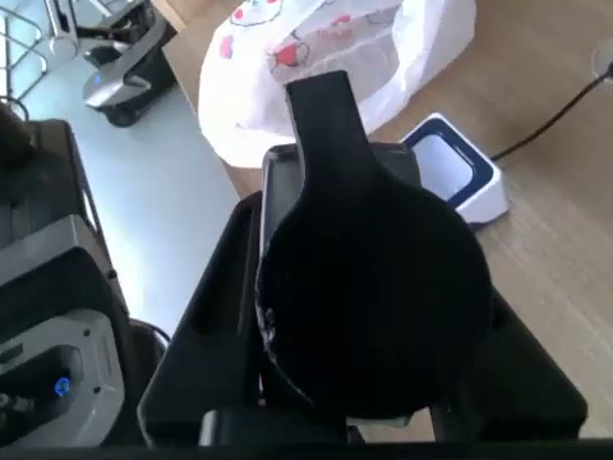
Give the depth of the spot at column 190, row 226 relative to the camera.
About 64 in.
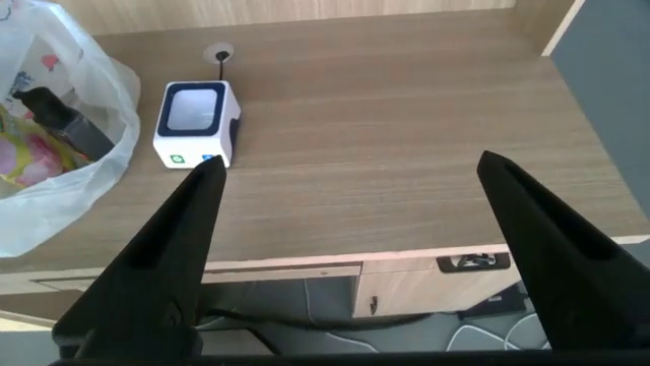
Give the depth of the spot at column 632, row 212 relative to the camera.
About 17 in.
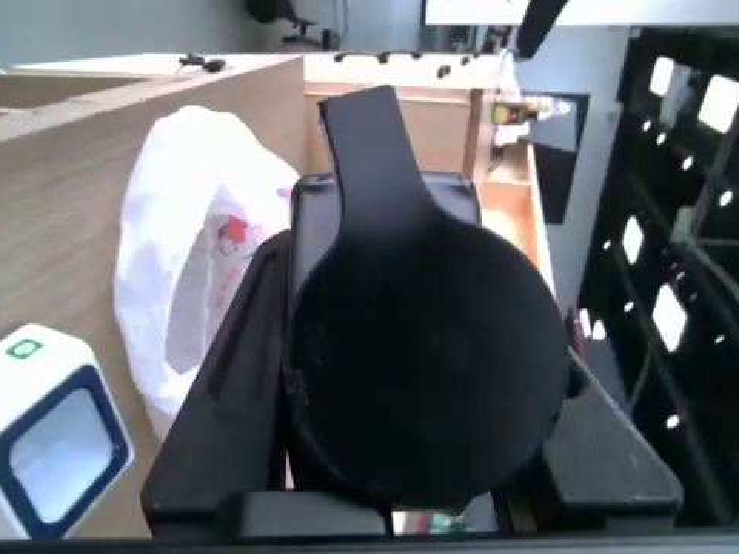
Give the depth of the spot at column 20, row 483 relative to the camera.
About 11 in.
